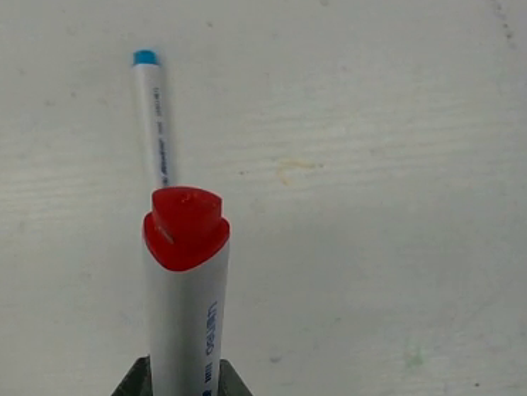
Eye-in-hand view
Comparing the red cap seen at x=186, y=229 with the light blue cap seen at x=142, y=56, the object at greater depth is the light blue cap.
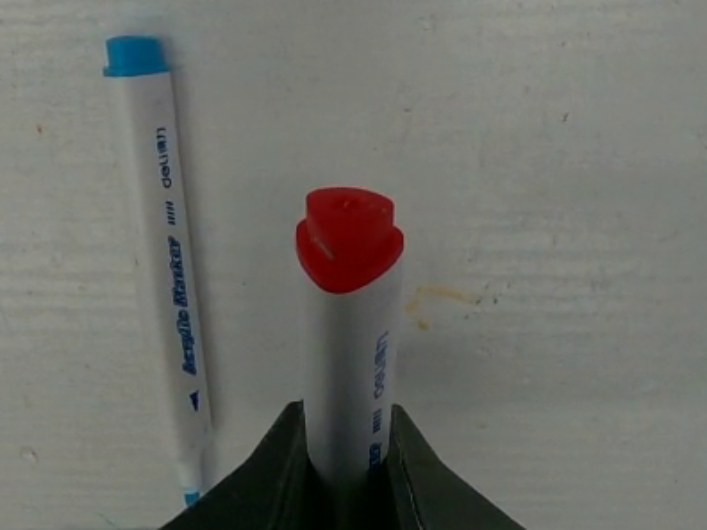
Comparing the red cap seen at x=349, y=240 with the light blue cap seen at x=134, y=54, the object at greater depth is the light blue cap.
